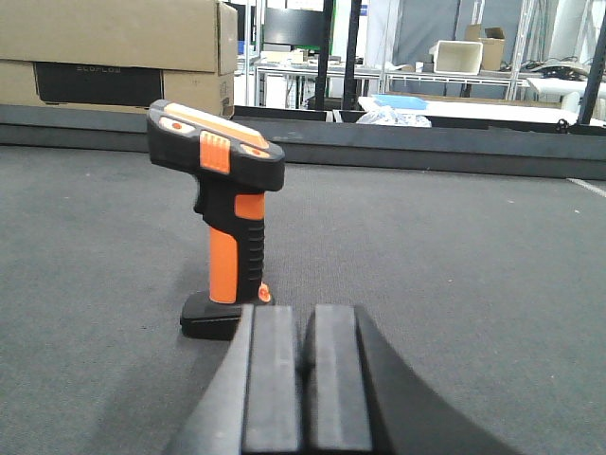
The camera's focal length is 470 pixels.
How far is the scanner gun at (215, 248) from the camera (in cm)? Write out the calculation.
True span ≈ 17.9 cm
Endpoints: (215, 116), (215, 338)
Span in the image = 338 - 116 = 222 px
Distance = focal length × true span / span in the image = 470 × 17.9 / 222 = 37.9 cm
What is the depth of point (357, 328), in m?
0.10
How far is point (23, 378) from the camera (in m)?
0.33
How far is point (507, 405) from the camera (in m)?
0.33
